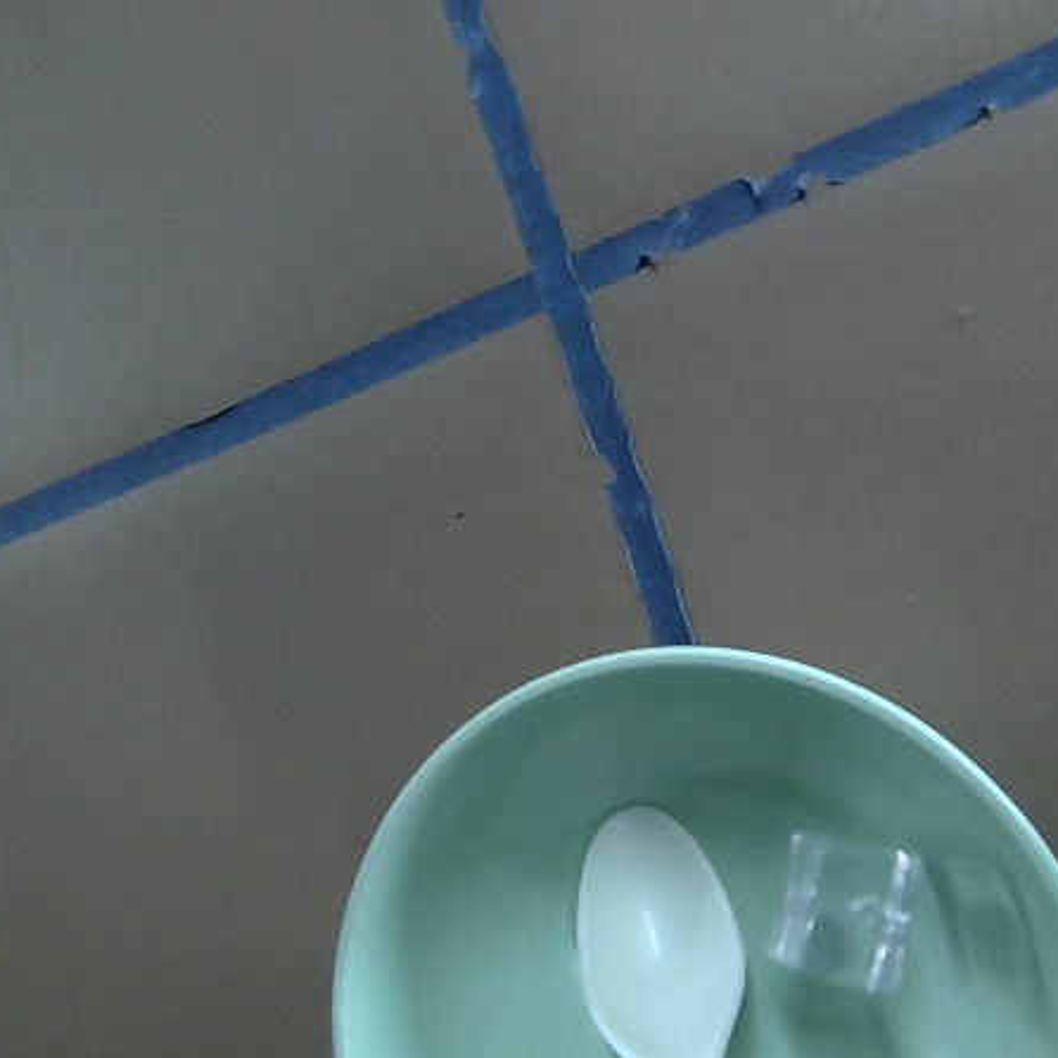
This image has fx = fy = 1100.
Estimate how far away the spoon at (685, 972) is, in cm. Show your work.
Physical size ≈ 3.5 cm
Endpoints: (582, 972), (746, 972)
Size in pixels = 746 − 582 = 164 px
Depth = focal length × physical size ÷ size in pixels = 1100 × 3.5 ÷ 164 = 23.5 cm
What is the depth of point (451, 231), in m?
0.255
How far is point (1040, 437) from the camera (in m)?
0.223
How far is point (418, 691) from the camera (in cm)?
25.7
